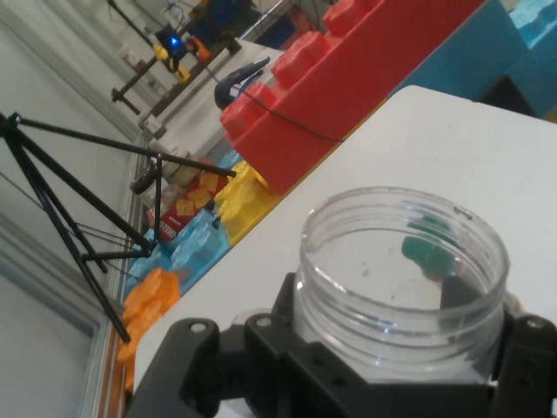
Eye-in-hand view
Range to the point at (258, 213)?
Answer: 1.04 metres
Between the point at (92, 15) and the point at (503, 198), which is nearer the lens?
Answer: The point at (503, 198)
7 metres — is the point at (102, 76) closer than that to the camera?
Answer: Yep
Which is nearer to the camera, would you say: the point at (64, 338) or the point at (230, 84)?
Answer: The point at (64, 338)
